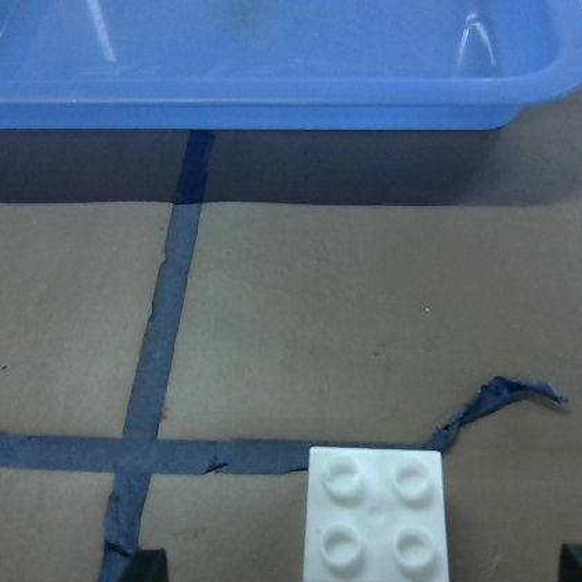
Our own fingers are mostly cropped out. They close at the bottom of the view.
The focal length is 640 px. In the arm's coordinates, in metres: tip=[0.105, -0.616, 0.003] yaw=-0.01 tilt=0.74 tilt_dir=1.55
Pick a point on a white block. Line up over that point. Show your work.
White block: pixel (375, 545)
Going straight down, the gripper lands at: (359, 563)
Error right in the picture: about 0.002 m
Error up in the picture: about -0.002 m
Picture right, in the arm's axes = (cos(yaw), sin(yaw)) = (cos(-0.01), sin(-0.01)) = (1.000, -0.010)
Picture up, in the arm's axes = (-sin(yaw), cos(yaw)) = (0.010, 1.000)
Move = error right * picture right + error up * picture up = 0.002 * (1.000, -0.010) + (-0.002) * (0.010, 1.000) = (0.002, -0.002) m
Target = tip + move = (0.105, -0.616) + (0.002, -0.002) = (0.107, -0.618) m
Length of the move = sqrt(0.002^2 + (-0.002)^2) = 0.003 m
Lined up already (within 0.02 m)? 0.003 < 0.02, so yes
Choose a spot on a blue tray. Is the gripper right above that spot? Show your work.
Blue tray: pixel (10, 62)
Going straight down, the gripper lands at: (359, 563)
Error right in the picture: about -0.139 m
Error up in the picture: about 0.211 m
Picture right, in the arm's axes = (cos(yaw), sin(yaw)) = (cos(-0.01), sin(-0.01)) = (1.000, -0.010)
Picture up, in the arm's axes = (-sin(yaw), cos(yaw)) = (0.010, 1.000)
Move = error right * picture right + error up * picture up = -0.139 * (1.000, -0.010) + 0.211 * (0.010, 1.000) = (-0.137, 0.212) m
Target = tip + move = (0.105, -0.616) + (-0.137, 0.212) = (-0.032, -0.404) m
Length of the move = sqrt((-0.137)^2 + 0.212^2) = 0.252 m
Lined up (within 0.02 m)? 0.252 >= 0.02, so no
